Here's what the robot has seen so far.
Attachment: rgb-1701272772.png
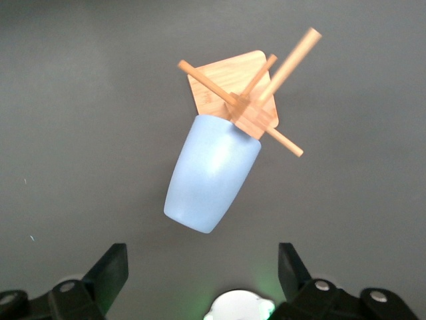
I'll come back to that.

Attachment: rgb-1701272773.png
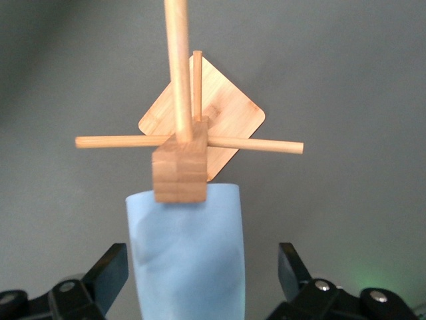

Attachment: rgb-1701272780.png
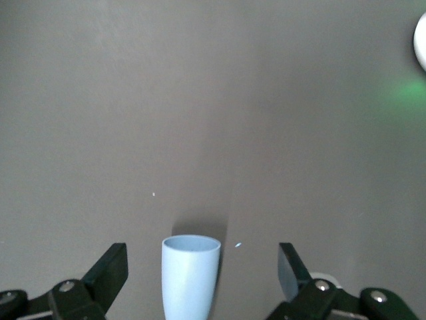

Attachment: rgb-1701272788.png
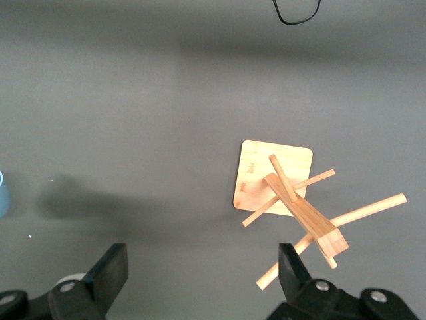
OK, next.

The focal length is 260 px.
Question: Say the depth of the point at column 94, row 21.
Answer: The point at column 94, row 21 sits about 55.8 centimetres away.

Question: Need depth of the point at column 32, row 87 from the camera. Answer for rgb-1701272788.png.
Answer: Somewhere near 57.8 centimetres.

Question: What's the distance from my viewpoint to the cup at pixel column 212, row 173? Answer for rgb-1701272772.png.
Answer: Close to 24.4 centimetres.

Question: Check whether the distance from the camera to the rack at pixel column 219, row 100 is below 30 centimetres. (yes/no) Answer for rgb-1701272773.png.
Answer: No.

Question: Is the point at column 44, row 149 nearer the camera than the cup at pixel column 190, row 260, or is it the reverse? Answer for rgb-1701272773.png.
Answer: The cup at pixel column 190, row 260.

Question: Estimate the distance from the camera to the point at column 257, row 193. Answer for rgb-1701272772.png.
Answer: About 60.4 centimetres from the camera.

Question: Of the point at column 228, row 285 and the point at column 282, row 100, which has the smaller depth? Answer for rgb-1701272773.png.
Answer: The point at column 228, row 285.

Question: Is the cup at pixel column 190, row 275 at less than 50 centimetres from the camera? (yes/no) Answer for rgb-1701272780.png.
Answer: Yes.

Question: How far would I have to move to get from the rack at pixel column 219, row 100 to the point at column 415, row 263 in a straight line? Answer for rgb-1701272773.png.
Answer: roughly 51.4 centimetres

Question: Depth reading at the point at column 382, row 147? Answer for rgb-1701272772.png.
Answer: 57.2 centimetres from the camera.

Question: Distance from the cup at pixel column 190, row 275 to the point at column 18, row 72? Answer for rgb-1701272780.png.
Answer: Roughly 37.1 centimetres.

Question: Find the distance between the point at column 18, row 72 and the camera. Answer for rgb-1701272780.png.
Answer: About 36.8 centimetres from the camera.

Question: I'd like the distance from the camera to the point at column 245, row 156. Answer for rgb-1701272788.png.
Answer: 58.1 centimetres from the camera.

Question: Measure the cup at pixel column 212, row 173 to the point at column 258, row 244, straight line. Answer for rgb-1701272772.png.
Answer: Approximately 45.8 centimetres.

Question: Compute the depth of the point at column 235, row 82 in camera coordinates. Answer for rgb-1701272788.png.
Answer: The depth is 57.1 centimetres.

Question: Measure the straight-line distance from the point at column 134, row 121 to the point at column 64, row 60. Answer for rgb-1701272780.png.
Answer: 13.8 centimetres or so.

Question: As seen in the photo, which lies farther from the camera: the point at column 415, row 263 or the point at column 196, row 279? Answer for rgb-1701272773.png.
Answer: The point at column 415, row 263 is the more distant one.

